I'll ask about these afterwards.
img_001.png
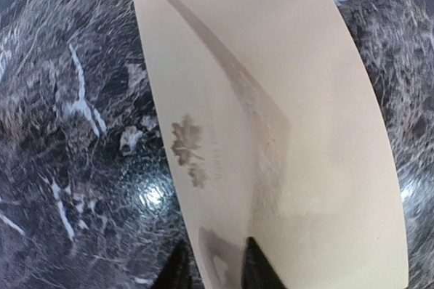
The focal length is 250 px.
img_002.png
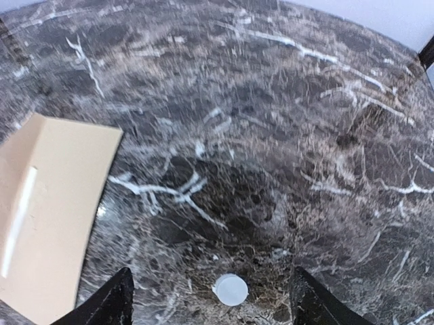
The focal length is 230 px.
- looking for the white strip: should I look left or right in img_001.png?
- left
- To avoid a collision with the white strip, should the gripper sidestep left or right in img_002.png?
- right
